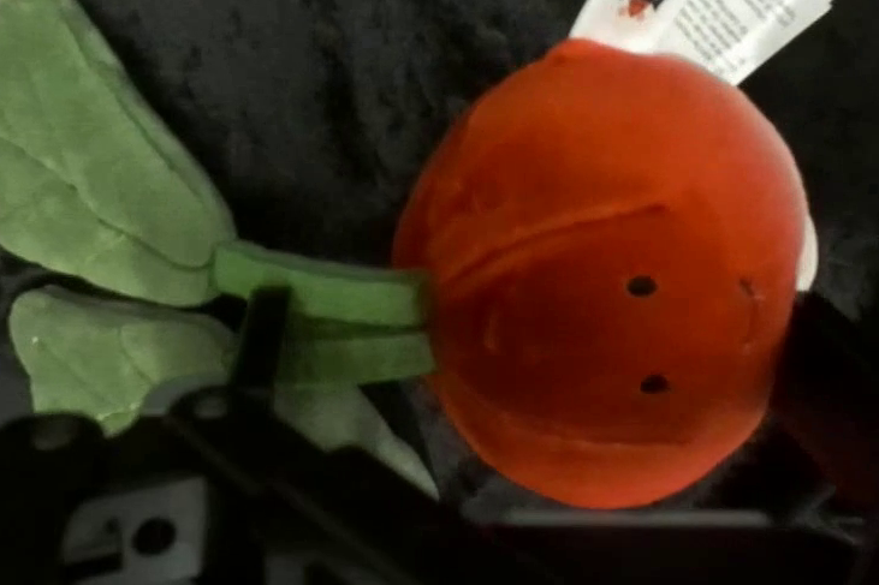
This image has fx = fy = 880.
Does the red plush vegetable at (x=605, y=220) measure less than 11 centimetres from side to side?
yes
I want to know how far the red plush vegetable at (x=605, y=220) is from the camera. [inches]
5.4 inches
